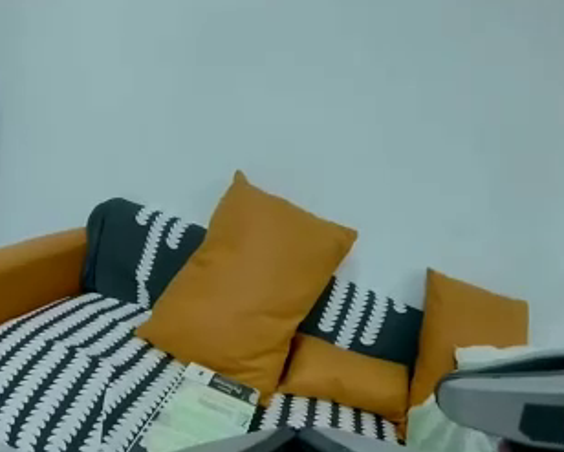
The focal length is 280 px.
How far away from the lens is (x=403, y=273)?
31.95 inches

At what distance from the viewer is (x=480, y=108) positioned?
2.422ft

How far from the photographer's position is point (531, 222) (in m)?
0.738

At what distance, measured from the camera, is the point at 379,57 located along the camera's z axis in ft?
2.523

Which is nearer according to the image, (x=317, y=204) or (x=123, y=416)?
(x=123, y=416)

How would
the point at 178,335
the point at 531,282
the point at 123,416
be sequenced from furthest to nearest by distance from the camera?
the point at 531,282, the point at 178,335, the point at 123,416

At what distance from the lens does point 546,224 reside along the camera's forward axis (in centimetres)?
73.0

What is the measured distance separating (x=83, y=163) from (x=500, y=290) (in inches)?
60.55

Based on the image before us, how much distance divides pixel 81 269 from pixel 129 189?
31.1 centimetres

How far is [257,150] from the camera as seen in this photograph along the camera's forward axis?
2.745ft

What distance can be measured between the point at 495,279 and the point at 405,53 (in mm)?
763

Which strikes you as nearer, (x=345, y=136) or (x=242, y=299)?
(x=242, y=299)

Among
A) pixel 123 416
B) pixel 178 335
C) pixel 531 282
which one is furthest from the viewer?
pixel 531 282

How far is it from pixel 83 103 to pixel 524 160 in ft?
4.950

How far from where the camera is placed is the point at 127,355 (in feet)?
1.865

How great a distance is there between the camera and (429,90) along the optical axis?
0.758 meters

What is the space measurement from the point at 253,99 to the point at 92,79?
62.3 centimetres

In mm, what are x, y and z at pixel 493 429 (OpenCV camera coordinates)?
(99, 88, 84)

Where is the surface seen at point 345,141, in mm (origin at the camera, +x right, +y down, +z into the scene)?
(179, -248, 803)

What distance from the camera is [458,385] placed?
104 mm

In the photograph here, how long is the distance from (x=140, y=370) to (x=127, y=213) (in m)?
0.528

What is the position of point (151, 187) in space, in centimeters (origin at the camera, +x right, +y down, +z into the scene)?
(-42.9, -13.8, 89.3)

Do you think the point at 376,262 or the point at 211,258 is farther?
the point at 376,262
